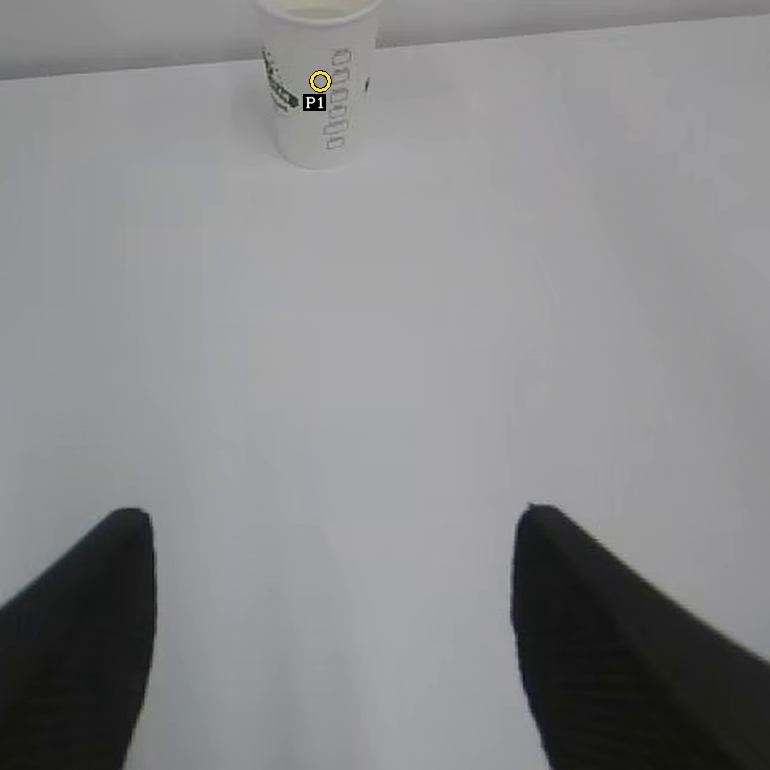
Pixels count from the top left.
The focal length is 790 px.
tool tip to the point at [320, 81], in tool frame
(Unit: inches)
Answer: Left: 0.2 inches, up: 2.3 inches, forward: 16.4 inches
